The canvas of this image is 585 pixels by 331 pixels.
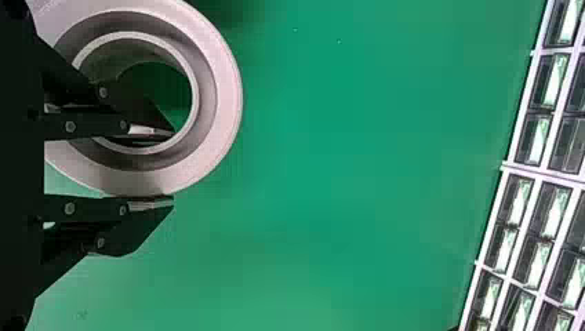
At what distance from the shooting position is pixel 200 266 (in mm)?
250

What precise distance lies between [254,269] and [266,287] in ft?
0.09

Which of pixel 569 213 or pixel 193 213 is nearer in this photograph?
pixel 193 213

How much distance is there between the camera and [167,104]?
0.21m

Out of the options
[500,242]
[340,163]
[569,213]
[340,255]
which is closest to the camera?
[340,163]

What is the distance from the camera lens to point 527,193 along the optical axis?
0.42m

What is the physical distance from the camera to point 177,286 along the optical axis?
244mm

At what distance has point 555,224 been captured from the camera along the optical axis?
15.54 inches

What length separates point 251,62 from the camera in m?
0.23

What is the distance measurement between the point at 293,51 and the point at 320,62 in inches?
1.13

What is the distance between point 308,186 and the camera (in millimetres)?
285

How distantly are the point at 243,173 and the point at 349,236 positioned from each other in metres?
0.15

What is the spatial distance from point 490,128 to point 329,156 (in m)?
0.28

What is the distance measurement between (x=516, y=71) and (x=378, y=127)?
260mm

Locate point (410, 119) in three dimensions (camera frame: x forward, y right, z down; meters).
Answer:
(0.333, 0.130, -0.055)

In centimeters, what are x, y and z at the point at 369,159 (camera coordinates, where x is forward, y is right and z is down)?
(31.5, 7.9, -0.9)

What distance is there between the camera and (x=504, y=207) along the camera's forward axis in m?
0.45

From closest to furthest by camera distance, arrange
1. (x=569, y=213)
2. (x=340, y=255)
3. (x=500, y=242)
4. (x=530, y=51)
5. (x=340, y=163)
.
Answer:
(x=340, y=163) < (x=340, y=255) < (x=569, y=213) < (x=530, y=51) < (x=500, y=242)

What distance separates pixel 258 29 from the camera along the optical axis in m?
0.23

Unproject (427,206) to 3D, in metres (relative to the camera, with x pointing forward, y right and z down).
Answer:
(0.384, 0.172, 0.049)

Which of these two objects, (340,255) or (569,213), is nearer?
(340,255)

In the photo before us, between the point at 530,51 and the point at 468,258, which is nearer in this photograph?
the point at 530,51

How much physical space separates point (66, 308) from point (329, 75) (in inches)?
10.71
